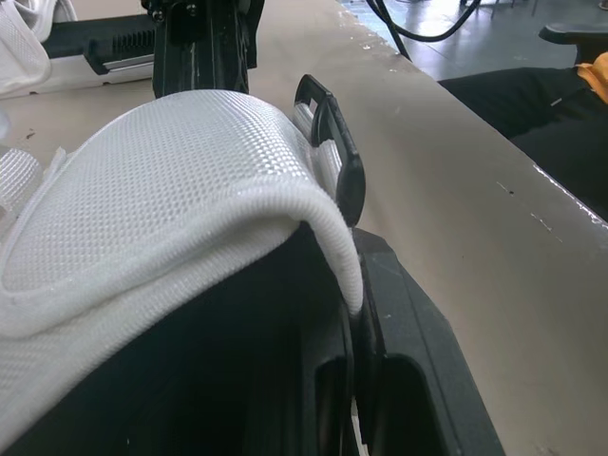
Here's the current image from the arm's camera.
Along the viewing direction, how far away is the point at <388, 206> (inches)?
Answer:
7.0
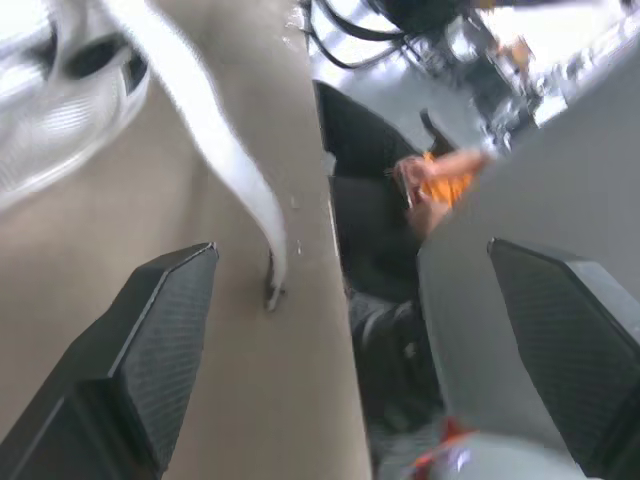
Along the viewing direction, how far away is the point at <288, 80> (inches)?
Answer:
11.4
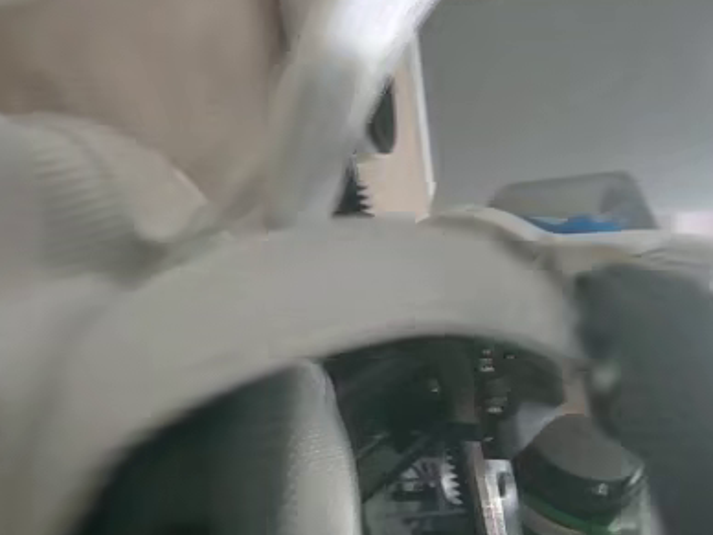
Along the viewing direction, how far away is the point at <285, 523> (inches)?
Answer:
2.8
